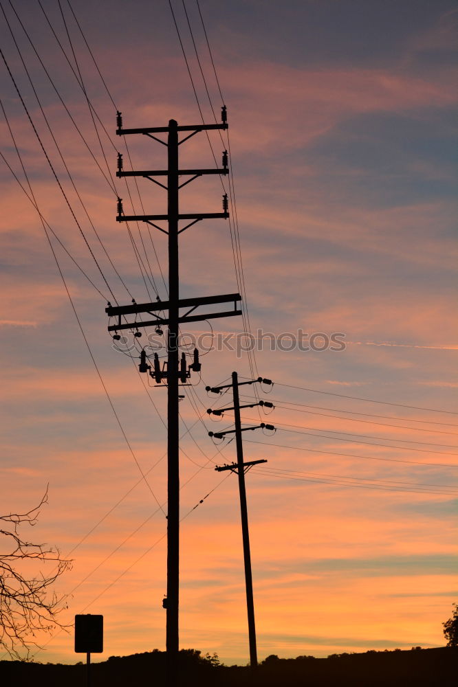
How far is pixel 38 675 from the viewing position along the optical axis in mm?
36281

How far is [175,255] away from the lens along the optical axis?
25.7 m

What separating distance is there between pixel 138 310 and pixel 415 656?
19.5 metres

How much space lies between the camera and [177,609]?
22750 mm

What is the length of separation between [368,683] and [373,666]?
4205 millimetres

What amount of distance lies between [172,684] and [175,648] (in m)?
0.89

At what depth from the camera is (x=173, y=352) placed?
25031 millimetres

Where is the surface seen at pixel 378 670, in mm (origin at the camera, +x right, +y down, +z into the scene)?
(5634, 12316, 33625)

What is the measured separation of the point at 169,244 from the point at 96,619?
10828 mm

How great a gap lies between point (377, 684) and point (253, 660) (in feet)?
25.3

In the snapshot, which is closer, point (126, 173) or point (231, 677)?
point (126, 173)

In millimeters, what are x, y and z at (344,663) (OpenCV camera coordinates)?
(4609, 12808, 35719)

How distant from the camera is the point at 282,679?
3262 centimetres

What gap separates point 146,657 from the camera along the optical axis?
40469 mm

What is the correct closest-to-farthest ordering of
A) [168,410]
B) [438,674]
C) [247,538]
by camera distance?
[168,410]
[438,674]
[247,538]

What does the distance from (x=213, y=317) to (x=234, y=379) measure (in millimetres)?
16704

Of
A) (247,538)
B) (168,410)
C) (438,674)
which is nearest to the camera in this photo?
(168,410)

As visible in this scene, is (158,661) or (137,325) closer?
(137,325)

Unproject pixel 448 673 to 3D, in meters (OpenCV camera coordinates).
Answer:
(7.83, 11.77, 31.80)

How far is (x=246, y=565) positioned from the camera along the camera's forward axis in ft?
127

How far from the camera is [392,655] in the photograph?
37.1 m

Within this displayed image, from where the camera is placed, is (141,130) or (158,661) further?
(158,661)

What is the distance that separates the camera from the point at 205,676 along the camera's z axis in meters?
37.1
